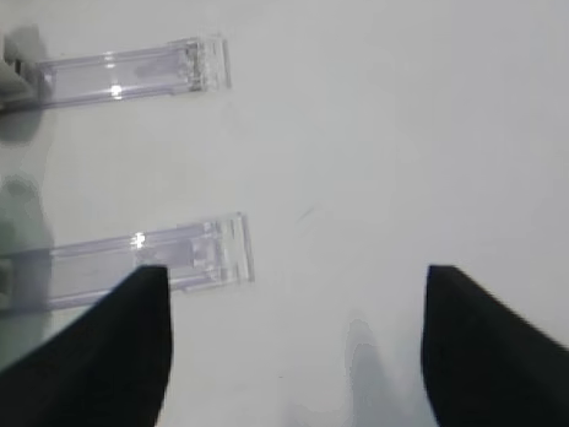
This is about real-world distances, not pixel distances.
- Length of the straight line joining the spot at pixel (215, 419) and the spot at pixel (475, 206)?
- 176 mm
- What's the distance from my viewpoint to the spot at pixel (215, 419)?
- 302 mm
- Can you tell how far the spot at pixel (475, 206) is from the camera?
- 330 mm
